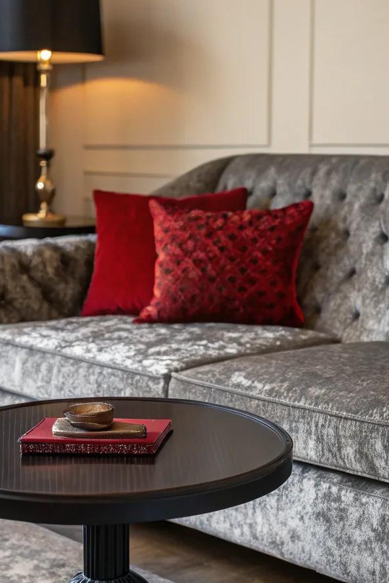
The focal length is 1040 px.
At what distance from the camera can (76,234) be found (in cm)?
376

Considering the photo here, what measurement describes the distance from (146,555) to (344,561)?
1.93ft

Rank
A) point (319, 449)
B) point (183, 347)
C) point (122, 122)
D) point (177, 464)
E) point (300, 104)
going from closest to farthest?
point (177, 464) < point (319, 449) < point (183, 347) < point (300, 104) < point (122, 122)

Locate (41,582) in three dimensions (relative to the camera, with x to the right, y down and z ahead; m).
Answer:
(-0.34, 0.65, 2.31)

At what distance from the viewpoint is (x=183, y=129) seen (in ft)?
13.0

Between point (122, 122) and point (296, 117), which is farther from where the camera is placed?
point (122, 122)

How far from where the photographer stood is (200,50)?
387 cm

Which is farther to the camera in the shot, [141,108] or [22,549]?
[141,108]

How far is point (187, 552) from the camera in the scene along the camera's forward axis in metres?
2.55

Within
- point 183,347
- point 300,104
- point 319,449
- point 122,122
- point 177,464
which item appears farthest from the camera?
point 122,122

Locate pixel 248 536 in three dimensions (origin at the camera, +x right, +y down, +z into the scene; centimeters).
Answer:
(12, 56, 234)

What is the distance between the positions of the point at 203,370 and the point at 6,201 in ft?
7.07

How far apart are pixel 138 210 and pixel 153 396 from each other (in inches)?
39.2

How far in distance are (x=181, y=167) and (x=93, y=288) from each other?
2.95ft

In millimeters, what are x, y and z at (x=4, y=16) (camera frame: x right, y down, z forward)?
(-676, -981, 3766)

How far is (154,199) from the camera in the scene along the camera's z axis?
3.17m

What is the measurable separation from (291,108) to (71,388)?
4.57 ft

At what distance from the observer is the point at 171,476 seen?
1.51 metres

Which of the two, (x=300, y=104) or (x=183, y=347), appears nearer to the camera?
(x=183, y=347)

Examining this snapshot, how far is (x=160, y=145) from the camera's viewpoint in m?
4.05

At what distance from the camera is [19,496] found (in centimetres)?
144

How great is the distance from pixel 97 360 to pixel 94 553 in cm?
100

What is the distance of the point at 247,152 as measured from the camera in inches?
147
